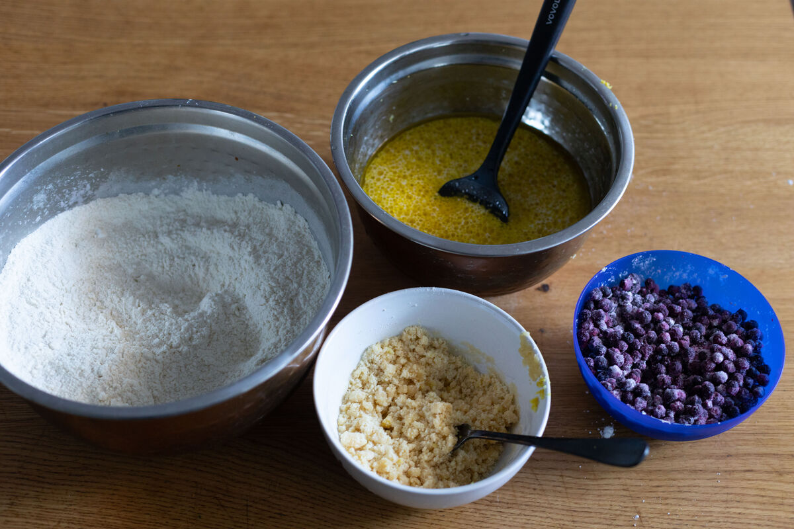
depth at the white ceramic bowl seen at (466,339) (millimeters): 592
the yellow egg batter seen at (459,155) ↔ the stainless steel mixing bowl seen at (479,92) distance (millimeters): 52
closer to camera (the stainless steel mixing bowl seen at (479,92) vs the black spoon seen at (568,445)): black spoon
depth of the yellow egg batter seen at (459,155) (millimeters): 693
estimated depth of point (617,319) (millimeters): 605
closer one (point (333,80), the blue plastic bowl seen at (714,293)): blue plastic bowl seen at (714,293)
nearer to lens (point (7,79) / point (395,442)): point (395,442)
